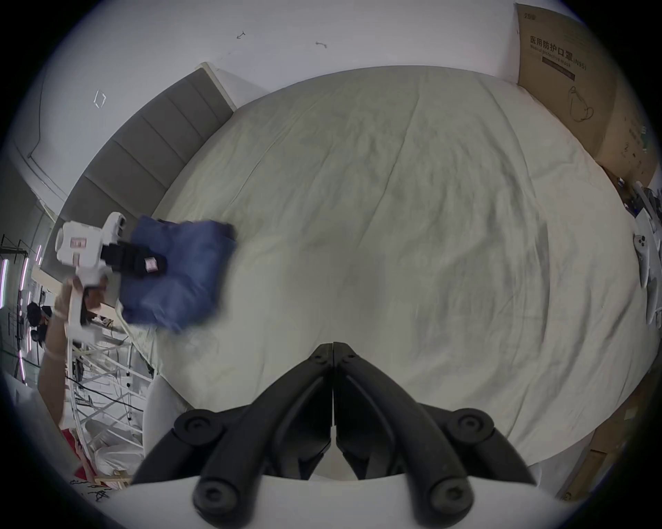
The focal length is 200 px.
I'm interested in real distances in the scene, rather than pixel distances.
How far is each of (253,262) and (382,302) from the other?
166mm

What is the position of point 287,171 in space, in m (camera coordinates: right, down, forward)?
(-0.073, -0.158, 0.303)

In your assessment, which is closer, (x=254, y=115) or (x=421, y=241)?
(x=421, y=241)

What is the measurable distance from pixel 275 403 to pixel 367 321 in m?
0.130

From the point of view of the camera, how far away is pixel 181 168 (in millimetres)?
595

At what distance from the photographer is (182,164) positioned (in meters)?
0.596

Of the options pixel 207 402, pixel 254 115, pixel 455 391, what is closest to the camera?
pixel 455 391

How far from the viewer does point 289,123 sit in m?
0.404

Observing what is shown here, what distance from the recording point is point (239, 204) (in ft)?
1.009

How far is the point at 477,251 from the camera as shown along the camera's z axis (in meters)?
0.166

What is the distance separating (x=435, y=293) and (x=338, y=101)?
0.518 meters

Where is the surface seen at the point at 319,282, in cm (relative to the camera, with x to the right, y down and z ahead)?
(-1.2, 1.8, 20.4)

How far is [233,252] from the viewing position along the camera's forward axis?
0.859ft

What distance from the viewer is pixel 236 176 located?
359 mm

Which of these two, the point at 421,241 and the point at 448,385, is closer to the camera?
the point at 448,385

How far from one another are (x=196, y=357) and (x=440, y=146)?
0.478 meters

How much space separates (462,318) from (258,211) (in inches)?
11.68

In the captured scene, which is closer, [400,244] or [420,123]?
[400,244]

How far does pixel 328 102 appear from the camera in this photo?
0.407 meters

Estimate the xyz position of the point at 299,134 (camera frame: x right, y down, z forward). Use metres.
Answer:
(-0.069, -0.282, 0.359)

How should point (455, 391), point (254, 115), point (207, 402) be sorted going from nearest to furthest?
point (455, 391) < point (207, 402) < point (254, 115)

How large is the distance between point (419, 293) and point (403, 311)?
2.2cm

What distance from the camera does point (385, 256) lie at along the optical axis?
19.4 cm
